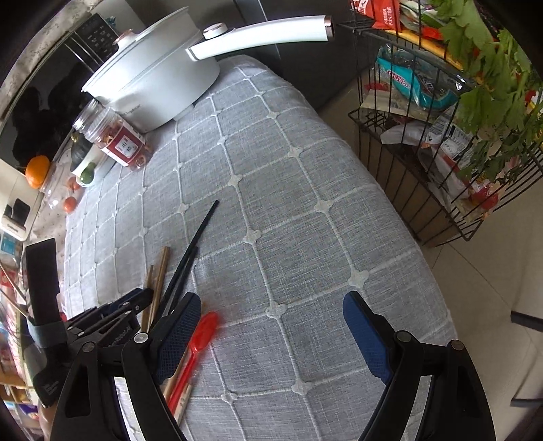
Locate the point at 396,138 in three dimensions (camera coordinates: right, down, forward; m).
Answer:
(0.192, -0.155, 0.256)

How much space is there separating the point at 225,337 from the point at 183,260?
90 mm

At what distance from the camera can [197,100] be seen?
0.967ft

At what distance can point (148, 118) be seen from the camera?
261 mm

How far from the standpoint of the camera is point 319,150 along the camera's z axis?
0.198 m

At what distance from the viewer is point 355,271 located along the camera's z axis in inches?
6.10

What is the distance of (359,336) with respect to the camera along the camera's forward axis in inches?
3.48

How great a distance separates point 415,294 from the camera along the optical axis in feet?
0.439

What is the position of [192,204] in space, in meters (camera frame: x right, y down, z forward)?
(-0.093, -0.040, 0.227)

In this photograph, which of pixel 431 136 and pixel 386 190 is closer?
pixel 431 136

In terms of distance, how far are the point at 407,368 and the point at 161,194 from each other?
0.299m

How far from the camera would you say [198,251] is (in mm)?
206

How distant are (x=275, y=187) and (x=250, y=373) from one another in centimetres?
17.6

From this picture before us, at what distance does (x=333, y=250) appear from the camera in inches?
6.55

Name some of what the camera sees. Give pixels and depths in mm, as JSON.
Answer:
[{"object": "red spoon", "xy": [199, 335], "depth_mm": 166}]

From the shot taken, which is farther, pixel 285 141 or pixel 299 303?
pixel 285 141

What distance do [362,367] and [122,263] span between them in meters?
0.310
